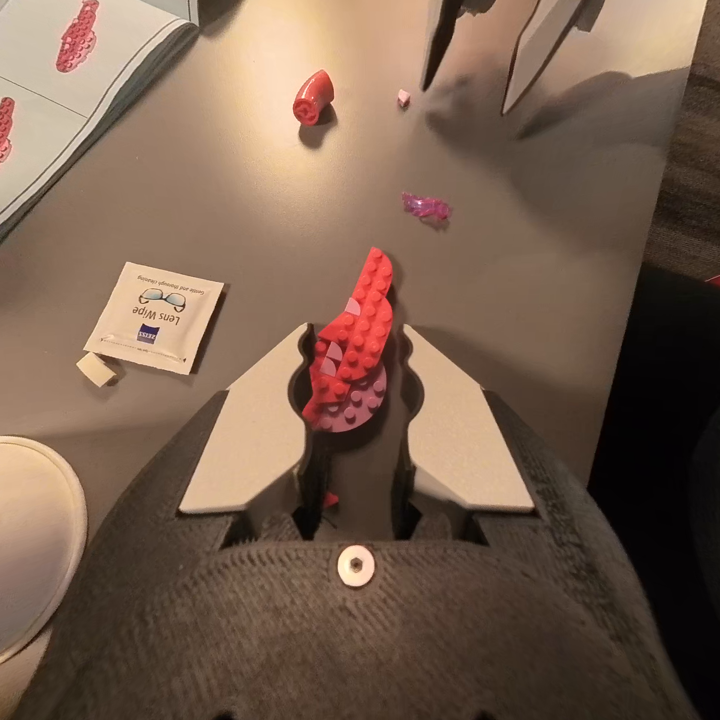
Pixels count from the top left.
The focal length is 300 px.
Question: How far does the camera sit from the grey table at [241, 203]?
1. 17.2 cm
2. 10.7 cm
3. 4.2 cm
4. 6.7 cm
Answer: 1

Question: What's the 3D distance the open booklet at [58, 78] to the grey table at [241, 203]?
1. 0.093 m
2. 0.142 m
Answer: 2

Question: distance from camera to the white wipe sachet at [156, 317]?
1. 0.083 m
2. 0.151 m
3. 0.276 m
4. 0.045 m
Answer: 2

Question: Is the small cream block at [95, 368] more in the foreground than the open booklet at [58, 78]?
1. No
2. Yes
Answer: 2

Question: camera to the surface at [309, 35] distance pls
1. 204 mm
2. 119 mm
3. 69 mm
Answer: 1

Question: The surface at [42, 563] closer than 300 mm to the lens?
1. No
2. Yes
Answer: 2

